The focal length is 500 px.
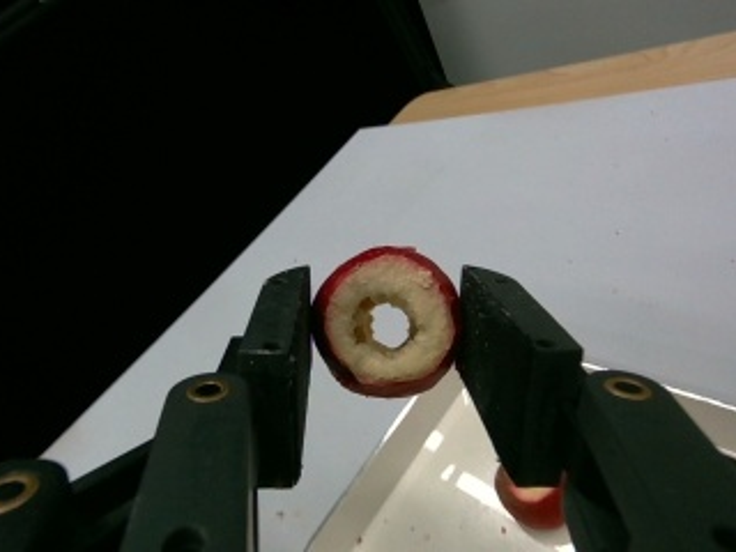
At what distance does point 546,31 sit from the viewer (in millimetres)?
1459

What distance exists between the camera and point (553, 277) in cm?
27.7

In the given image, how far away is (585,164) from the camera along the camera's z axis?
13.00 inches

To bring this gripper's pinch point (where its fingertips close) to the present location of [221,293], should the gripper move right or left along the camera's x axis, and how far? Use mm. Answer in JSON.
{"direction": "left", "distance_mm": 149}

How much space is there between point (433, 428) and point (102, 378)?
1.11 metres

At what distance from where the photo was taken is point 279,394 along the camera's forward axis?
2.80 inches

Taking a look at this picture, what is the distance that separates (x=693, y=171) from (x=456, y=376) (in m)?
0.17

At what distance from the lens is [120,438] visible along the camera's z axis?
398 millimetres

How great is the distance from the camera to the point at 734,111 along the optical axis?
293 millimetres

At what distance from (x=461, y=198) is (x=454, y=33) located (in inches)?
56.94

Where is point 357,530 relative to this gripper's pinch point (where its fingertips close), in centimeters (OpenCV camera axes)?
(-0.8, 10.8, 11.2)

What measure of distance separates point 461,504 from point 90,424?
37.9cm

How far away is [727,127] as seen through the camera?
0.29 m

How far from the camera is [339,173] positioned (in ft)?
1.82

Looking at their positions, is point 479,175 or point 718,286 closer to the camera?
point 718,286

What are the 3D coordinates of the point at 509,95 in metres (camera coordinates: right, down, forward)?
(0.137, -0.176, 0.493)

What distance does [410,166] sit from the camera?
0.47 m

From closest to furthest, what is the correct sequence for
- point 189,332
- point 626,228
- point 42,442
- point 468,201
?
point 626,228 < point 468,201 < point 189,332 < point 42,442

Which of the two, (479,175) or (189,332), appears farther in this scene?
(189,332)

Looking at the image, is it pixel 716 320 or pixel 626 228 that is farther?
pixel 626 228

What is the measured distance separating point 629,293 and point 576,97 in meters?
0.24

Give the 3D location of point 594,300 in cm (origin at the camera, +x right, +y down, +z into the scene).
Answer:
(11.1, 1.2, 25.1)

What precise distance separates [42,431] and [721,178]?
1.28 metres

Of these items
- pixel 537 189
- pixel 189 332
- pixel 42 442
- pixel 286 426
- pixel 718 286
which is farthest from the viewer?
pixel 42 442

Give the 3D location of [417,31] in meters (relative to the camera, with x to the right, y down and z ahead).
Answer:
(0.144, -0.719, 1.471)

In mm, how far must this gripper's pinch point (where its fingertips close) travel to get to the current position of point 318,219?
390

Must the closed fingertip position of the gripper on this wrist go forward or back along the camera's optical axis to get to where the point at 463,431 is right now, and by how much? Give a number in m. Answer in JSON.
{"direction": "forward", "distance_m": 0.122}
